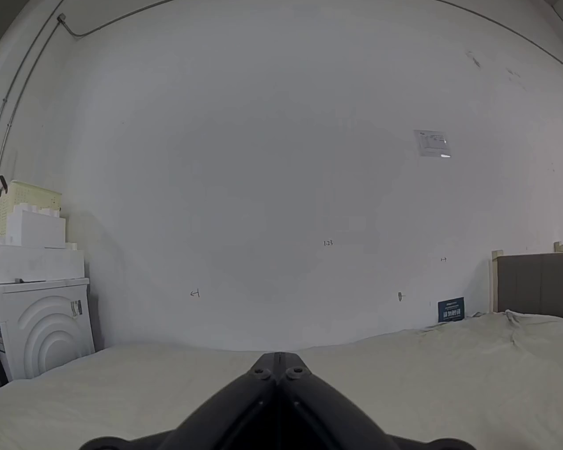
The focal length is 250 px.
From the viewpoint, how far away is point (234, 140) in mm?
1231

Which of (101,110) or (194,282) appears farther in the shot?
(101,110)

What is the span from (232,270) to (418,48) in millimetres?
1895

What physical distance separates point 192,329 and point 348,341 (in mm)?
753

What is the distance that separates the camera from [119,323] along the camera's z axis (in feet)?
3.637

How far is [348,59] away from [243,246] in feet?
4.174

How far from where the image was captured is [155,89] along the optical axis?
1311 millimetres

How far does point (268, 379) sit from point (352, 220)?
1126mm

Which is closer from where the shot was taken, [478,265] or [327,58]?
[478,265]

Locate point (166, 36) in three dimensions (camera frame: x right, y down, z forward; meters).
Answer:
(-0.833, -1.422, 1.399)

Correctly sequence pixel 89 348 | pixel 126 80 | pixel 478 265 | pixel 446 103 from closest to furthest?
1. pixel 89 348
2. pixel 478 265
3. pixel 446 103
4. pixel 126 80

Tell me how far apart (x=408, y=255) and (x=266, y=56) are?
138.0 centimetres

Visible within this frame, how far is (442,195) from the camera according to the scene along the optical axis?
45.69 inches

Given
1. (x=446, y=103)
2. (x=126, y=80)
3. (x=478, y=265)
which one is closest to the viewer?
(x=478, y=265)

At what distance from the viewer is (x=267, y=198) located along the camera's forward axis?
1181mm

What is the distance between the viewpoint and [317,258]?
3.710ft

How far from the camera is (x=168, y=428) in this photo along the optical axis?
40.3 cm

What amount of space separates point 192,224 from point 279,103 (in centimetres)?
78.1

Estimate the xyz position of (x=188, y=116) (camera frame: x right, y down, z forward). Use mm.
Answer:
(-514, -613, 1265)

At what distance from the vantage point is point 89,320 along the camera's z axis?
0.980m

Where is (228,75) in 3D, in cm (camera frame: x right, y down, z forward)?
(-30.6, -89.0, 130.0)

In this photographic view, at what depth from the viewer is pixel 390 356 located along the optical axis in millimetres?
771
